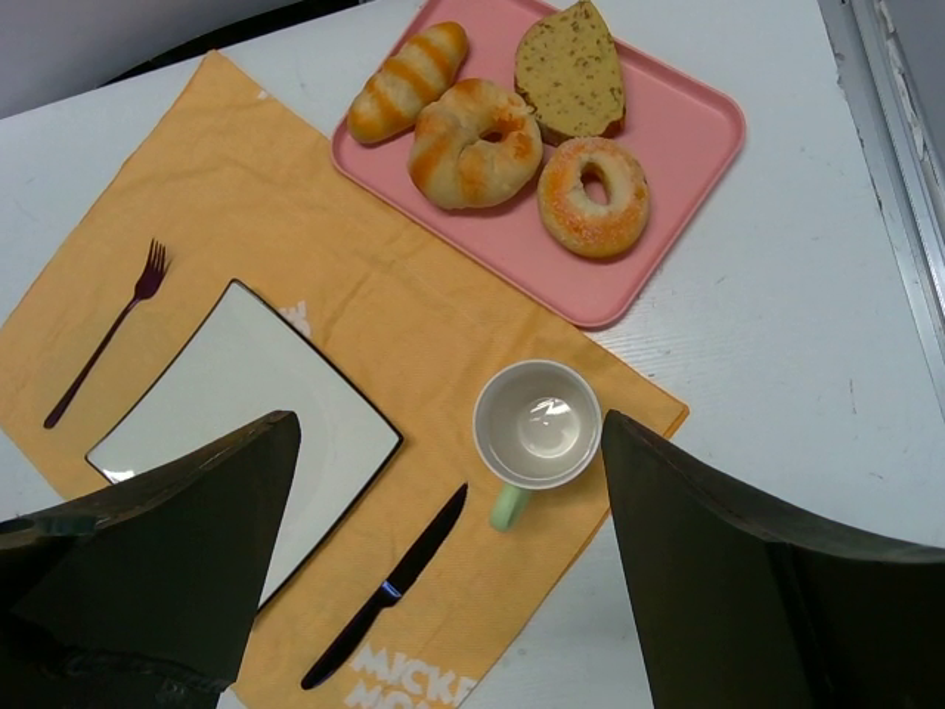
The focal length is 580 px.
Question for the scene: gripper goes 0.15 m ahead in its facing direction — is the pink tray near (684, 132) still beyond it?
Yes.
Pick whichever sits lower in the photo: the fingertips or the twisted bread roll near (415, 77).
The fingertips.
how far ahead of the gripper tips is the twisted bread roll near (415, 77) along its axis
Approximately 0.411 m.
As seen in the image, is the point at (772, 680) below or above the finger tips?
Below.
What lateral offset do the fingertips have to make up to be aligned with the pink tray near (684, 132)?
Right: 0.176 m.
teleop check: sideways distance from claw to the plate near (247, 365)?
Left: 0.194 m.
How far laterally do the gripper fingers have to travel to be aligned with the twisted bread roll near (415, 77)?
Left: 0.045 m.
